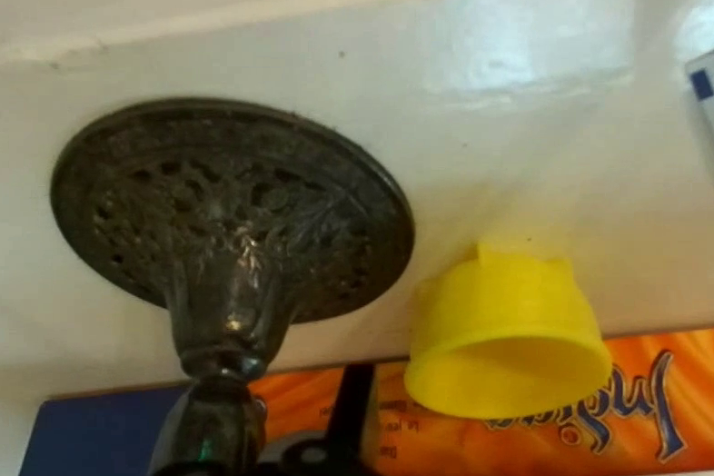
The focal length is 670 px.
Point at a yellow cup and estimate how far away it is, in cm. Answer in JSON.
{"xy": [509, 352], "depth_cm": 20.0}
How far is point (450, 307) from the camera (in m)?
0.176
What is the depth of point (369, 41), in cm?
13.1
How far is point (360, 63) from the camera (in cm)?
13.5
